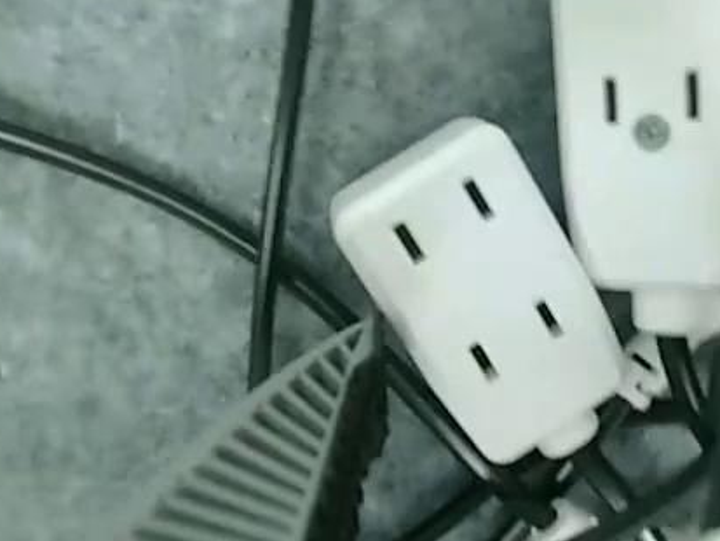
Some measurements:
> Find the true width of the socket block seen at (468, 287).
0.03 meters
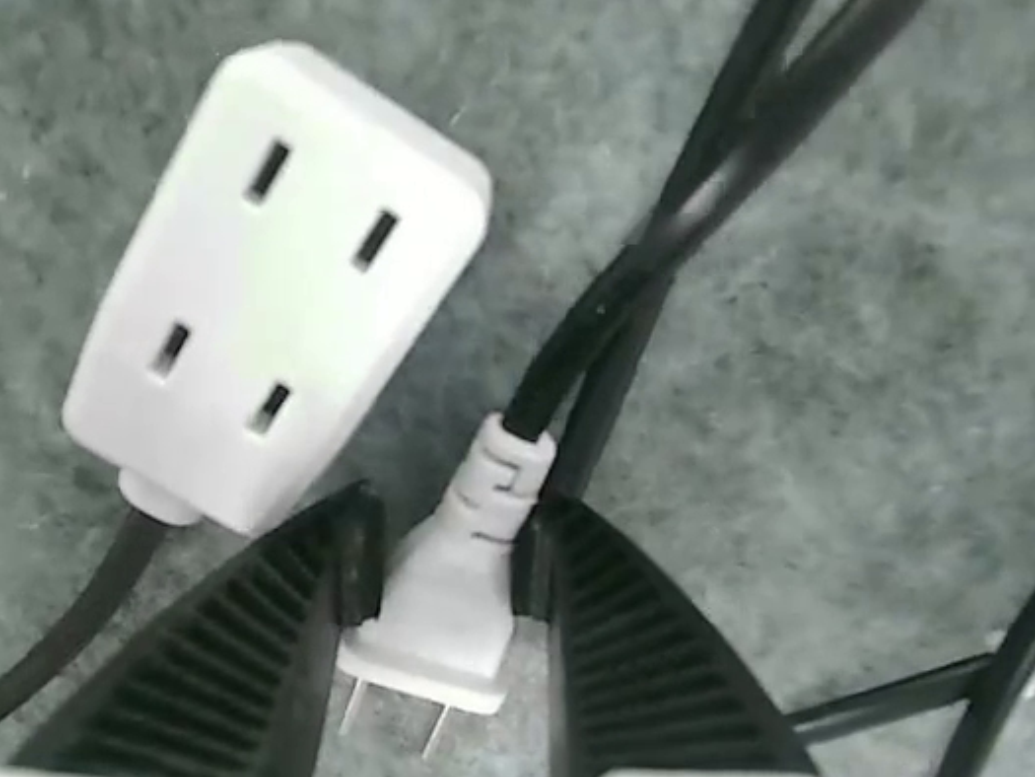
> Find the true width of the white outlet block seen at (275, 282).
0.03 meters
